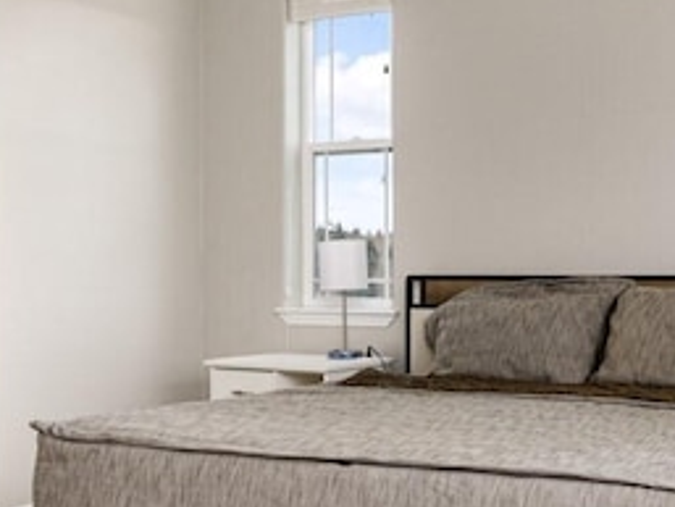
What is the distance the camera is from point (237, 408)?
340 cm

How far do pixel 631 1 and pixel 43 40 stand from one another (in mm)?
2291

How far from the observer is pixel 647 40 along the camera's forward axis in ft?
14.2

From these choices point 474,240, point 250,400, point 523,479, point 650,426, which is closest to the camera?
point 523,479

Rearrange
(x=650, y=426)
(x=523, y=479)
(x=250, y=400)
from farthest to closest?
1. (x=250, y=400)
2. (x=650, y=426)
3. (x=523, y=479)

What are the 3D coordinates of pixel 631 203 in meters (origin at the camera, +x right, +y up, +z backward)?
(1.09, 0.18, -4.33)

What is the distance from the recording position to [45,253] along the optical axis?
4.85m

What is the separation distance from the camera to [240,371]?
15.6 feet

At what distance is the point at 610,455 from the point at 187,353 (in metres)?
3.27

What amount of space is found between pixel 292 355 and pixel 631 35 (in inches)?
73.9

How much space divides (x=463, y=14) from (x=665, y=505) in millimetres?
2975

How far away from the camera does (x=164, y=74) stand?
17.6 ft

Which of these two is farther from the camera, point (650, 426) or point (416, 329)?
point (416, 329)

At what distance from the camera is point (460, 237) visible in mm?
4750

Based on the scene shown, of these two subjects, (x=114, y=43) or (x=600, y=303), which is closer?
(x=600, y=303)

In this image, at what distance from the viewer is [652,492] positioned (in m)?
2.19

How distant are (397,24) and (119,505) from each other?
2.66 m

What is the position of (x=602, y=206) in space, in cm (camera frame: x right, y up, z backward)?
(99, 18, -440)

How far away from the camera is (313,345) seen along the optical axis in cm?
518

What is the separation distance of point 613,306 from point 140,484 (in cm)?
186

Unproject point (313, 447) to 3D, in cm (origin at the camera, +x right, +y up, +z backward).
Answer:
(-5, -43, -266)

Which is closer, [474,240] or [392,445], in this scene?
[392,445]

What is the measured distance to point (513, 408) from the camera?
10.9 ft
